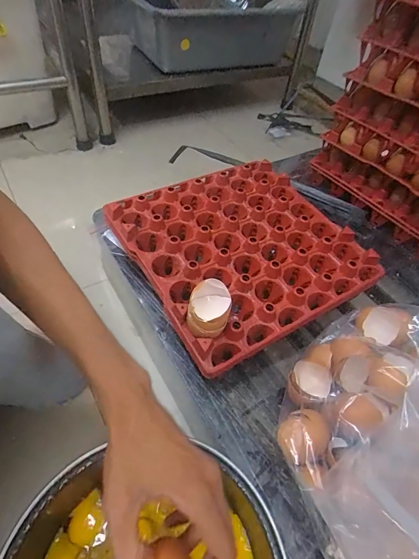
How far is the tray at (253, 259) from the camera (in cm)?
46.0
